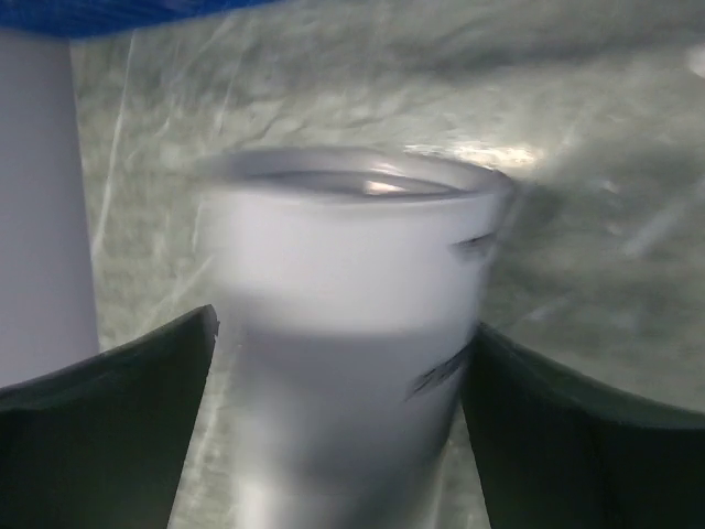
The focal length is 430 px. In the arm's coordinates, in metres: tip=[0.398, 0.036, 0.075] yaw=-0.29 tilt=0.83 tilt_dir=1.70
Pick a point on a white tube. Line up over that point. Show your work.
White tube: at (47, 303)
Where the gripper would land: (333, 318)
Gap right in the image ≈ -0.255 m
Gap up in the image ≈ -0.033 m, after correcting for the viewing angle (in raw pixels, the point is above the landing spot)
Image right, in the arm's axes = (cos(yaw), sin(yaw)) = (cos(-0.29), sin(-0.29)) = (0.958, -0.286)
Image up, in the arm's axes = (-sin(yaw), cos(yaw)) = (0.286, 0.958)
Move = gap right × image right + gap up × image up = -0.255 × (0.958, -0.286) + (-0.033) × (0.286, 0.958) = (-0.254, 0.041) m
New position = tip + move = (0.398, 0.036) + (-0.254, 0.041) = (0.144, 0.077) m
Distance to move = √((-0.254)² + 0.041²) = 0.257 m
Lined up before the move (within 0.02 m)? 0.257 ≥ 0.02, so no
